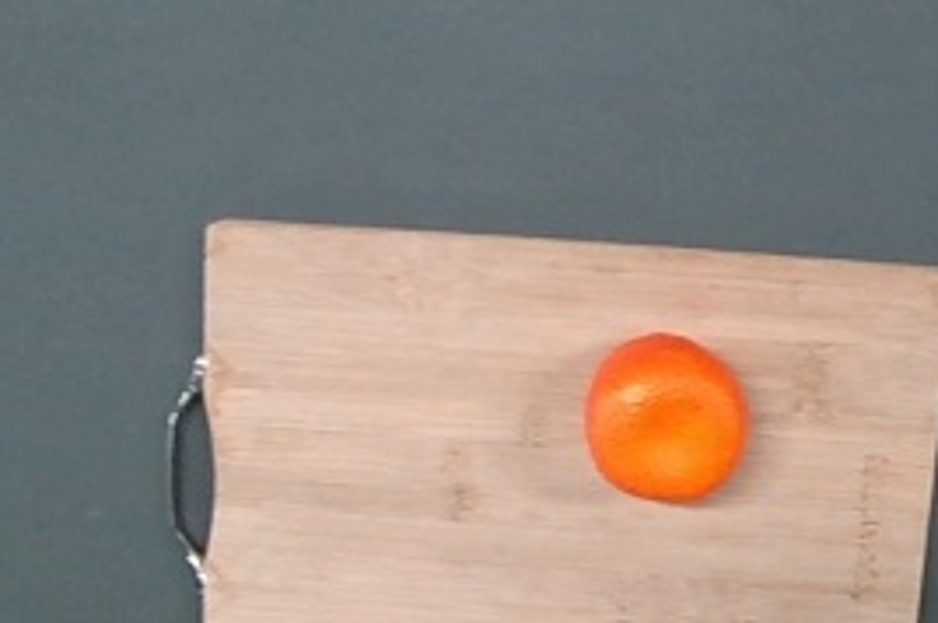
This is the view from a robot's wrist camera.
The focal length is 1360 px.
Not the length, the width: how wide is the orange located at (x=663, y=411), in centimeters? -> 6.6
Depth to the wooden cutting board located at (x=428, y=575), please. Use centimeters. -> 62.6
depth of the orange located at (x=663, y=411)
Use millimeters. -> 544
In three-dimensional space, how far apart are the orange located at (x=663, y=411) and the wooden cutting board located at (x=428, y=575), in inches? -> 6.1
